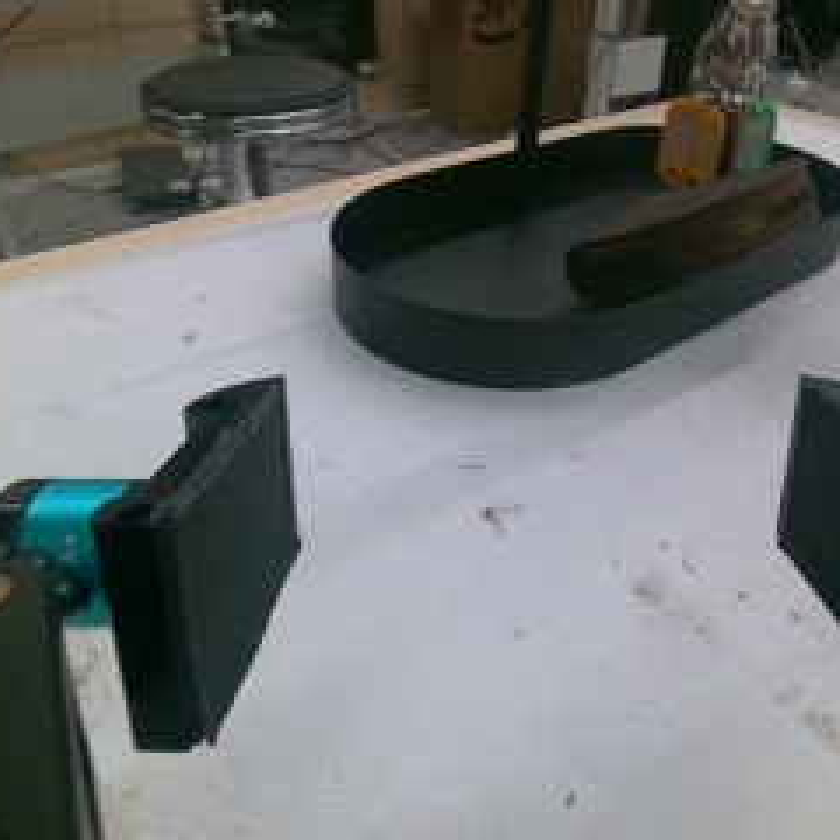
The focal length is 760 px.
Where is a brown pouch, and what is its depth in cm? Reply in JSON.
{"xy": [705, 222], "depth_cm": 30.5}
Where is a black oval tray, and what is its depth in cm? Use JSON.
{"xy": [439, 253], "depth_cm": 37.1}
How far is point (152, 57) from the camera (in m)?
1.684
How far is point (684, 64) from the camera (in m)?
1.332
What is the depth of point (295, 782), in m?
0.162
